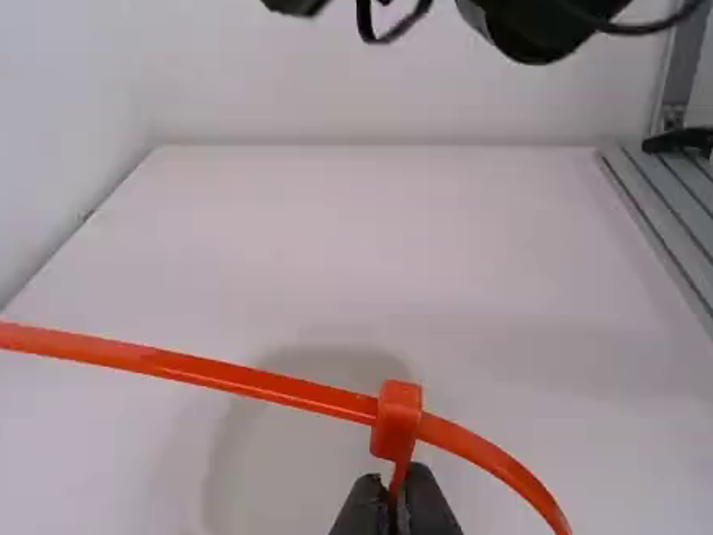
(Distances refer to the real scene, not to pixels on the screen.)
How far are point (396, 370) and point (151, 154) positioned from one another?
64.2 cm

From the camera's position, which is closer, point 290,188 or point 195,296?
point 195,296

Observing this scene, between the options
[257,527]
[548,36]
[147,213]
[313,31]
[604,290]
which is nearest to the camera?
[548,36]

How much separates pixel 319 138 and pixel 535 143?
13.13 inches

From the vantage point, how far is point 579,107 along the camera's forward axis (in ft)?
3.075

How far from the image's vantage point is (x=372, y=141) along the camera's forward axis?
987mm

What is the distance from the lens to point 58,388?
52.9 centimetres

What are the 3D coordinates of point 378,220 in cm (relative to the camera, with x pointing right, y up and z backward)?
(2.7, 5.6, -75.8)

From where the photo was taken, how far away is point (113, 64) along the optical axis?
0.889 meters

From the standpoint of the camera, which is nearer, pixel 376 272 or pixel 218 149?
pixel 376 272

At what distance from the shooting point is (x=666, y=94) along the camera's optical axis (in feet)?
2.884

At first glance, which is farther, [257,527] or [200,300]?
[200,300]

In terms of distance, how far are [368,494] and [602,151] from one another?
0.900 metres

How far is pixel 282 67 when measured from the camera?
3.079ft

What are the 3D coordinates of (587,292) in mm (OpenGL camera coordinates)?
(225, -24, -609)

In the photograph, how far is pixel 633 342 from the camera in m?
0.541

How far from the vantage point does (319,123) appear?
3.221 feet

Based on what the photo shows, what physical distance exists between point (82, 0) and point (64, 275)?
364 mm

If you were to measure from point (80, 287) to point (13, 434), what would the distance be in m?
0.205

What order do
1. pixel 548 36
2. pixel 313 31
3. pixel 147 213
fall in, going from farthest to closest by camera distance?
pixel 313 31, pixel 147 213, pixel 548 36

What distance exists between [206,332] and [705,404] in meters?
0.419

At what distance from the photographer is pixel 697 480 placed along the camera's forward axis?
41.4cm

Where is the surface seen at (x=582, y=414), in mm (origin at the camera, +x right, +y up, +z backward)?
(171, -111, -472)
